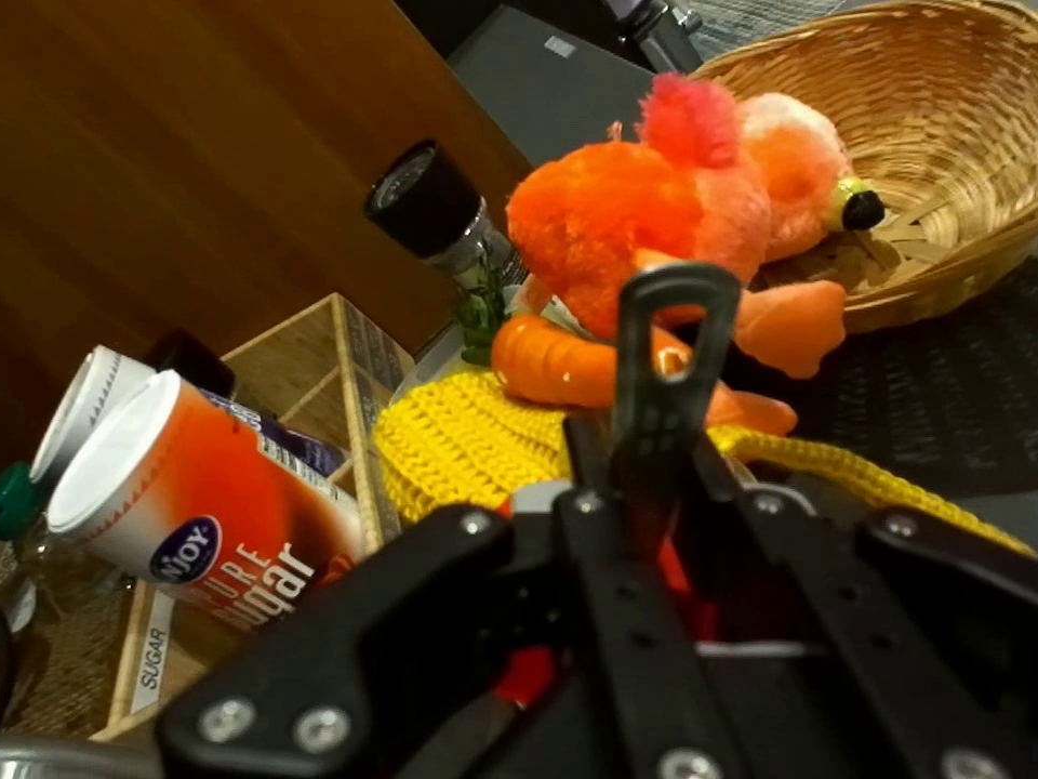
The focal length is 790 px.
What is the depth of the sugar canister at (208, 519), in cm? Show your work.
Physical span ≈ 6.9 cm
Opposite edges: (161, 587), (263, 441)
Apparent span = √((263 − 161)² + (587 − 441)²) = 178 px
Distance = focal length × physical span / apparent span = 790 × 6.9 / 178 = 30.6 cm
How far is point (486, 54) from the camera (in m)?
0.934
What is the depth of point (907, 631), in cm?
9.1
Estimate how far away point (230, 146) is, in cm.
50.6
